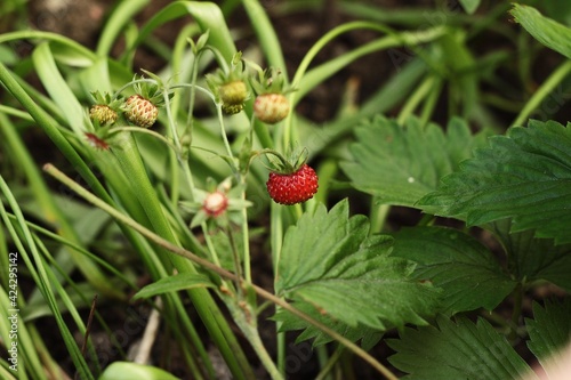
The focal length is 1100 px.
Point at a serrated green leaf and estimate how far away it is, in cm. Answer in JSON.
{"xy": [350, 272], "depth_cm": 28.4}
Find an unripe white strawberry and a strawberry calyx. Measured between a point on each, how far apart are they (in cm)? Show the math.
Unripe white strawberry: at (141, 111), depth ≈ 28.0 cm
Strawberry calyx: at (284, 161), depth ≈ 28.2 cm
Difference across the image ≈ 3.9 cm
Depth difference = 28.2 - 28.0 = 0.2 cm
Distance = √(difference across the image² + depth difference²) = √(3.9² + 0.2²) = 3.9 cm
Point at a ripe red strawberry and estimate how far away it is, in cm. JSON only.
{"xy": [292, 185], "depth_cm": 28.3}
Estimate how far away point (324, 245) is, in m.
0.287
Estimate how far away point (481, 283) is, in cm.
31.0
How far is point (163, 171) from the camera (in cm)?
40.1
